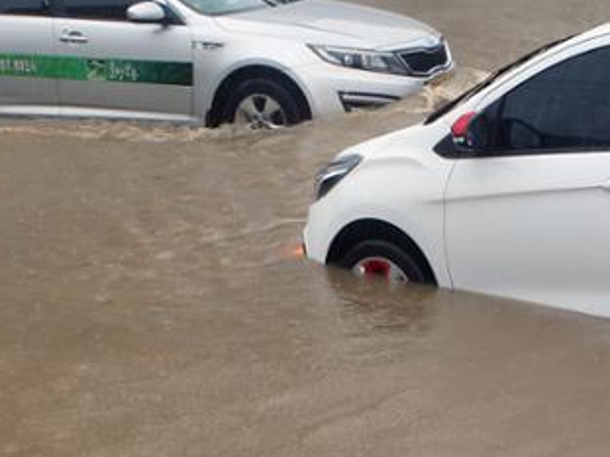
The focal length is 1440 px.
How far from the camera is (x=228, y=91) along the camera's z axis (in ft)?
35.1

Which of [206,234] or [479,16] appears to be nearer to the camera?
[206,234]

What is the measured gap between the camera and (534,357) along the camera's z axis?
19.5 ft

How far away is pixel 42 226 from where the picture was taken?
28.7 ft

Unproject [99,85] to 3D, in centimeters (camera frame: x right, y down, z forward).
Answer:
(-159, -110, 1120)

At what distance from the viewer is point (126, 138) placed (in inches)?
428

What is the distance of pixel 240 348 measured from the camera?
647 cm

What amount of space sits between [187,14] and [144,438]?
5863mm

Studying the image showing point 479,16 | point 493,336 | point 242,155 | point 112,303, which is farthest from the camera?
point 479,16

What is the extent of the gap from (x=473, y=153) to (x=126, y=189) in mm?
3808

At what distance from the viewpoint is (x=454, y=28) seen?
16.8 m

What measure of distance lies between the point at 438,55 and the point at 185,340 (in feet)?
16.2

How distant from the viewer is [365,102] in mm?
10263

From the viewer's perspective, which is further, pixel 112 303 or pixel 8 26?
pixel 8 26

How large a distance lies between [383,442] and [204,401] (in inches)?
34.0

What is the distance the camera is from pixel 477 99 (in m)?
6.32

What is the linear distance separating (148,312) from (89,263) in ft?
3.45

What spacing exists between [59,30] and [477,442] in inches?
274

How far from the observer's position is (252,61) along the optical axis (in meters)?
10.5

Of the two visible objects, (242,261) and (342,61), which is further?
(342,61)

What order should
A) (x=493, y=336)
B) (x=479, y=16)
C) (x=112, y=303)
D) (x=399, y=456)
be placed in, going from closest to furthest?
(x=399, y=456) → (x=493, y=336) → (x=112, y=303) → (x=479, y=16)

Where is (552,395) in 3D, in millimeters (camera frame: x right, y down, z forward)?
(968, 653, 5611)

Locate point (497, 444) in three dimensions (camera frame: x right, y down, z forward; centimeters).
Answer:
(70, 78, 520)
